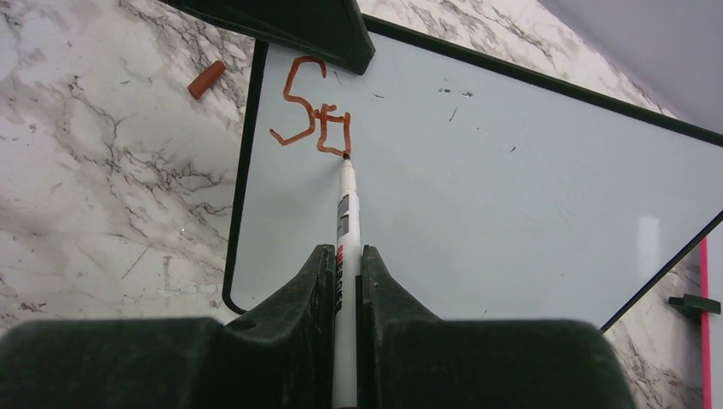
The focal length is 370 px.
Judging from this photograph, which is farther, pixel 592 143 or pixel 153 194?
pixel 153 194

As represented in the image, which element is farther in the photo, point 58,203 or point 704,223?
point 58,203

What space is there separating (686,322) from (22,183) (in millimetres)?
645

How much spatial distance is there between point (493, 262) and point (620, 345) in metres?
0.24

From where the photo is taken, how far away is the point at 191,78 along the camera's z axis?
1.091 feet

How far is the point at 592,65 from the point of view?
0.50m

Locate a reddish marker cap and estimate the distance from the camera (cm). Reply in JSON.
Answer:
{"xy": [206, 79], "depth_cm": 32.8}

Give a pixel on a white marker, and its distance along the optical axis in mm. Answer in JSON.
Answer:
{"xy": [345, 210], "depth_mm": 160}

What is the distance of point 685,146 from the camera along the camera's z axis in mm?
203

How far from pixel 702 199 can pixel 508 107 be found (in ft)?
0.49

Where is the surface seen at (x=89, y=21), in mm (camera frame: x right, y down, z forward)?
(-242, -164, 322)

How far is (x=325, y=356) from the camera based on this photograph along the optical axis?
0.329 feet

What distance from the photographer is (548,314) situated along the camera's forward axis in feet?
0.92

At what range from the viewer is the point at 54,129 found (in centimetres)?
28.8

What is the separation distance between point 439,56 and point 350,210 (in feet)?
0.27

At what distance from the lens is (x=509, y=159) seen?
20.3 centimetres

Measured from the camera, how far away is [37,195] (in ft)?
0.89

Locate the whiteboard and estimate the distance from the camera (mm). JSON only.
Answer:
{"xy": [511, 187], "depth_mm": 213}

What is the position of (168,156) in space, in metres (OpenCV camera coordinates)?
(-0.163, -0.042, 0.306)

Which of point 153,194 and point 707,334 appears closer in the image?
point 153,194
